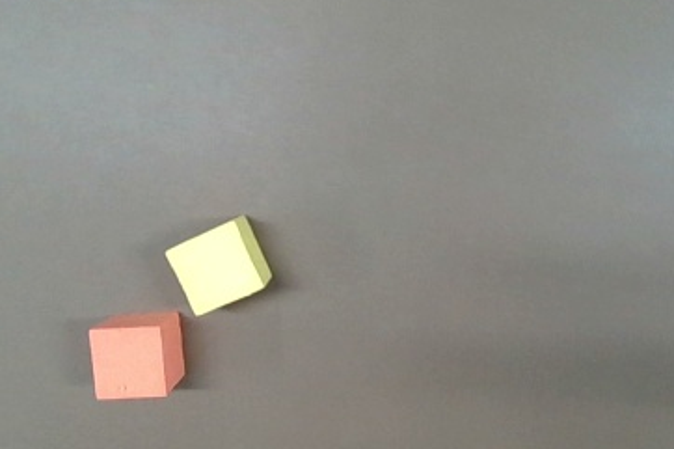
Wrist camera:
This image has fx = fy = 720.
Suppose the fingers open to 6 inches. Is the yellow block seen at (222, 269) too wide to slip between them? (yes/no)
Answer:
no
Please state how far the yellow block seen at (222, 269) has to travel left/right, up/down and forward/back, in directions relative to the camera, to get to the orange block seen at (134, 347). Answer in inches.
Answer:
2.9 inches left / 2.5 inches down / 0.3 inches forward
